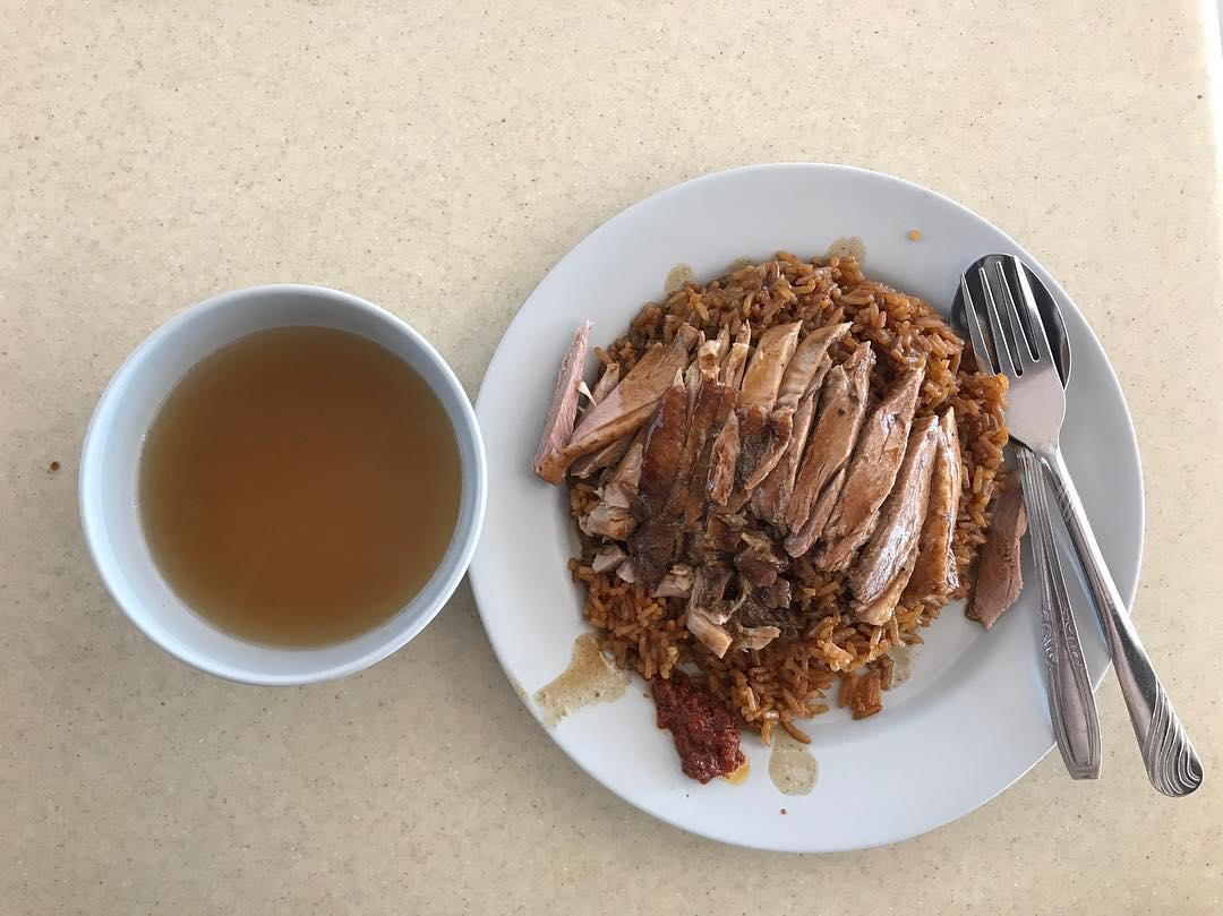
### I need the length of the metal fork at x=1042, y=439.
A: 59.5 cm B: 34.8 cm C: 20.3 cm D: 11.9 cm
C: 20.3 cm

### Does the white ceramic bowl at x=123, y=464 surpass 20 cm in width?
A: Yes B: No
B: No

### Is the width of the white plate at x=956, y=662 above 10 cm?
A: Yes B: No
A: Yes

### Is it the white plate at x=956, y=662 or the white ceramic bowl at x=123, y=464 that's farther from the camera?
A: the white plate B: the white ceramic bowl
A: the white plate

### Give the depth of the metal fork at x=1042, y=439 relative to the camera.
A: 44.1 cm B: 83.1 cm C: 294.2 cm D: 156.3 cm
A: 44.1 cm

